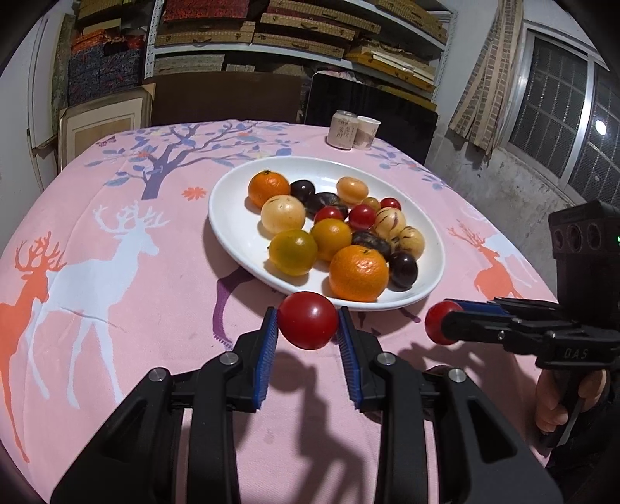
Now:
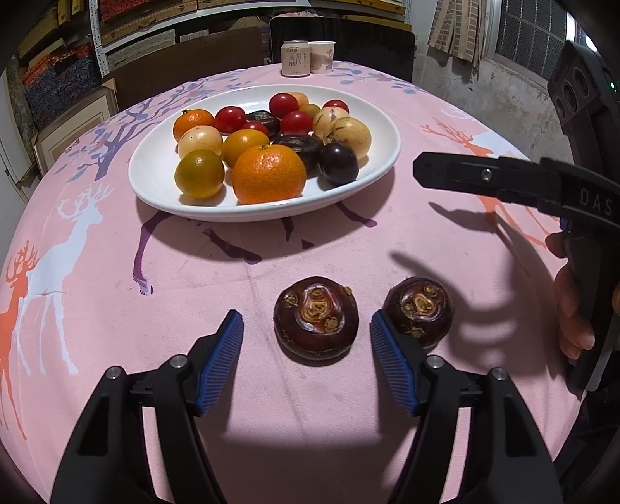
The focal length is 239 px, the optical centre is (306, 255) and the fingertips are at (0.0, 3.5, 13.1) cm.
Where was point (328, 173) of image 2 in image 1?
[395, 276]
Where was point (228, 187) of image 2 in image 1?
[314, 269]
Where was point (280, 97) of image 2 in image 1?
[348, 182]
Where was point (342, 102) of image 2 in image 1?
[396, 201]
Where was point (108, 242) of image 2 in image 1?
[171, 284]
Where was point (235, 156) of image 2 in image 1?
[326, 245]
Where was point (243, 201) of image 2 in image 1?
[340, 293]
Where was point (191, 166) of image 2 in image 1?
[295, 248]
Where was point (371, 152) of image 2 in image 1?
[422, 259]
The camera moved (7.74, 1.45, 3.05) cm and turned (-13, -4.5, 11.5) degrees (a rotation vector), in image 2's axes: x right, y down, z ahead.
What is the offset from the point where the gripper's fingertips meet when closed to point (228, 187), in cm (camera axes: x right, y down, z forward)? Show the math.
In image 1: (314, 269)
Lens distortion: small
Without the rotation = (314, 269) rotated by (13, 4.5, -11.5) degrees = (330, 211)
Disparity in x = 330 - 228 = 102 px
Pixels from centre = 330 - 306 = 24 px
Depth = (focal length × move right - pixels from centre × move ahead) / disparity = (239 × 7.74 - 24 × 3.05) / 102 = (1849.86 - 73.2) / 102 = 1776.66 / 102 = 17.4 cm
Right of the camera ≈ -6.1 cm
Down from the camera ≈ -5.4 cm
Offset = (right, down, depth) - fingertips = (-6.1, -5.4, 17.4) - (0.0, 3.5, 13.1) = (-6.1, -8.9, 4.3) cm
Would the fingertips close on that exact spot? no
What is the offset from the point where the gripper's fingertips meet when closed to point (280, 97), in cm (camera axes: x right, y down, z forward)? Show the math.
In image 1: (348, 182)
Lens distortion: too large to triangulate
Depth ≈ 20.5 cm
Right of the camera ≈ -2.7 cm
Down from the camera ≈ -16.2 cm
Offset = (right, down, depth) - fingertips = (-2.7, -16.2, 20.5) - (0.0, 3.5, 13.1) = (-2.7, -19.7, 7.4) cm
Would the fingertips close on that exact spot? no
